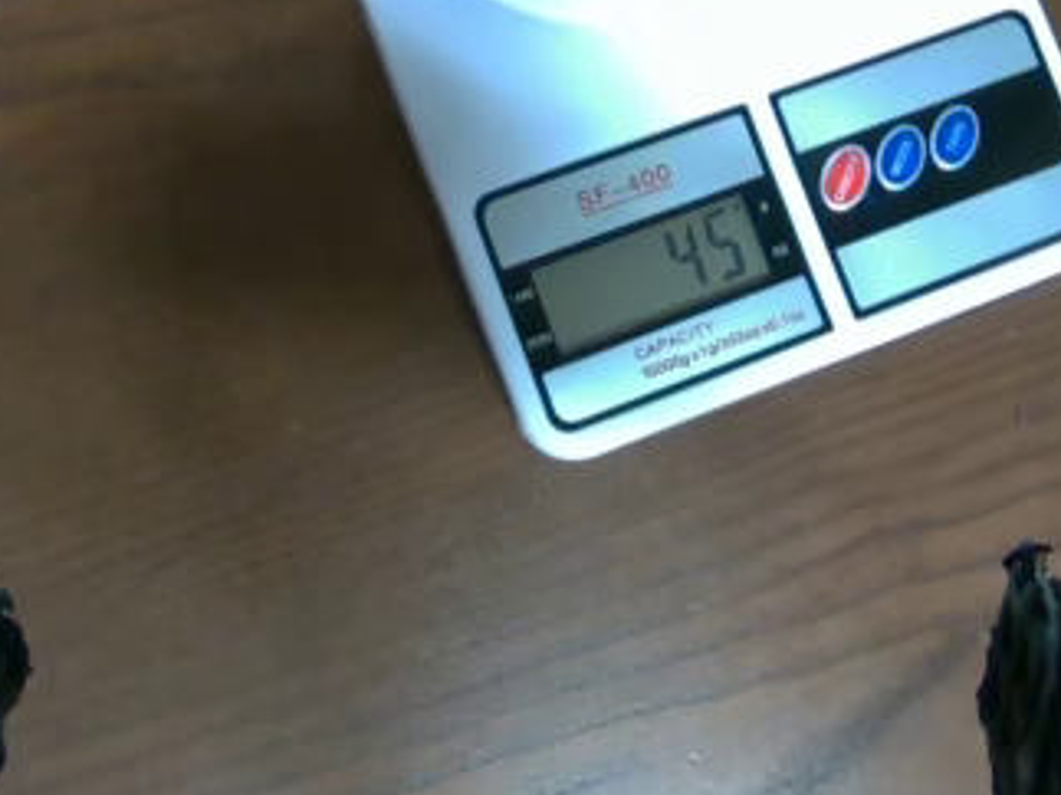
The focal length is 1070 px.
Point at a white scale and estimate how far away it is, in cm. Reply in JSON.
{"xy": [760, 156], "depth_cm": 24.4}
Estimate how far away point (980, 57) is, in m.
0.252
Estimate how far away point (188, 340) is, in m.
0.248
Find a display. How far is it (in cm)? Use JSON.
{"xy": [681, 261], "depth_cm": 24.0}
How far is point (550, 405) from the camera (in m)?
0.233
